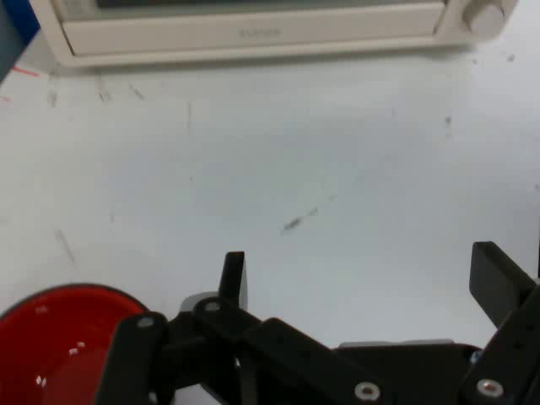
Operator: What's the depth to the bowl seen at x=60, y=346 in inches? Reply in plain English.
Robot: It's roughly 16.4 inches from the lens.
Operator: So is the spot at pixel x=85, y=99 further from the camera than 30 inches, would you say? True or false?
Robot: false
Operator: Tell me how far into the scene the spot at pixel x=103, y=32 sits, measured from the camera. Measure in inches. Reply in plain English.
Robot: Somewhere near 21.3 inches.
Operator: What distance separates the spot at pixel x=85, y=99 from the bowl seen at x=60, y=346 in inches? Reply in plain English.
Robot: They're about 11.3 inches apart.
